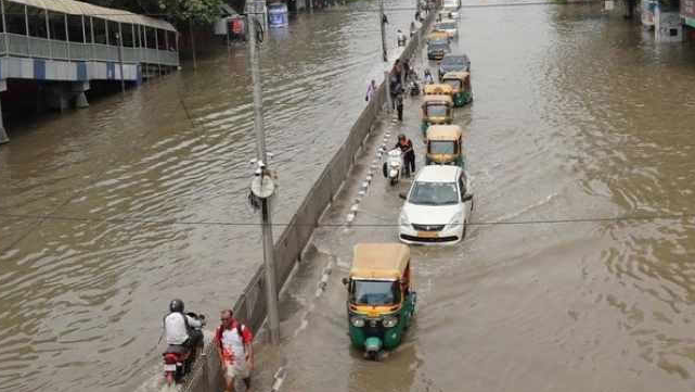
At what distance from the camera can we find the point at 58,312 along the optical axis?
55.2ft

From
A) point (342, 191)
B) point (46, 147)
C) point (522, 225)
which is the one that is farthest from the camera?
point (46, 147)

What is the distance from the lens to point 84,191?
25.6m

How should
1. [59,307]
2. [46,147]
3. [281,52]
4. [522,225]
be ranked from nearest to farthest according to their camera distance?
1. [59,307]
2. [522,225]
3. [46,147]
4. [281,52]

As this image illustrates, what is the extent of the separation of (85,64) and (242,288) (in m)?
25.3

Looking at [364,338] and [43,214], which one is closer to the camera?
[364,338]

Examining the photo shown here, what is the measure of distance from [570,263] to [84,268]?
10.5 meters

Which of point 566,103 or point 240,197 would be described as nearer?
point 240,197

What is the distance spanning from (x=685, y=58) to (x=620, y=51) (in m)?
4.92

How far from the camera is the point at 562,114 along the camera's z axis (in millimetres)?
33070

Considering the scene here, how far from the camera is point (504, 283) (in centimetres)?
1715

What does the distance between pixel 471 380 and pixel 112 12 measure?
115 ft

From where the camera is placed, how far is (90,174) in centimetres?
2772

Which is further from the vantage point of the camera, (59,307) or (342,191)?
(342,191)

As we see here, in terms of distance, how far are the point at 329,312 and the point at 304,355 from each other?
190 cm

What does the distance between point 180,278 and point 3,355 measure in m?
4.20

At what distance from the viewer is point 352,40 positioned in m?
63.7

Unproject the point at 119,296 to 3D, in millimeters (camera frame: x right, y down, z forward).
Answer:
(-4588, 2032, 17512)

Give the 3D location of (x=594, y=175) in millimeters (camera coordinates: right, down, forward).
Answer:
(6870, -573, 24168)

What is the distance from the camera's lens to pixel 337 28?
73089 millimetres

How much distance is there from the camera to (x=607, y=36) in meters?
55.4

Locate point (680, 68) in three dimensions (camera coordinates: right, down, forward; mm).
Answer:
(15425, -5878, 40296)

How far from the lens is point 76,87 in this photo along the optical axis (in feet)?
133
